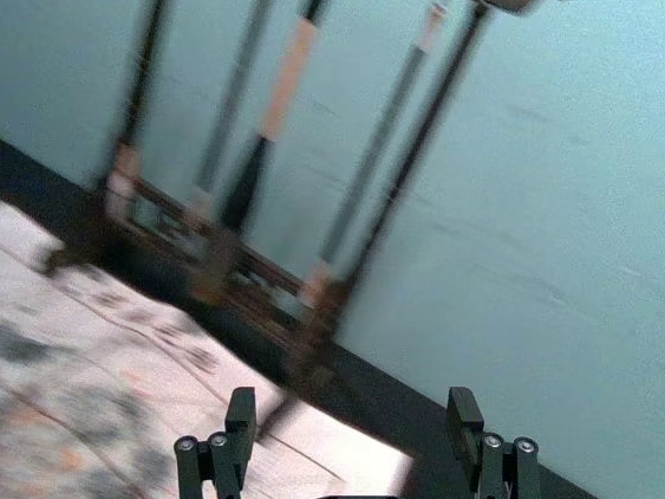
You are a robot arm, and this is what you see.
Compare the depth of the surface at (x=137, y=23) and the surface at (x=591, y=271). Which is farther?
The surface at (x=137, y=23)
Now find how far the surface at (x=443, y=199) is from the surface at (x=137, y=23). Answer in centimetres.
38.8 cm
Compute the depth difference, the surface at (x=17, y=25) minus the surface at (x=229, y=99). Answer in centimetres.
22.2 cm
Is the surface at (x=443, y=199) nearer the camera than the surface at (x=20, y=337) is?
No
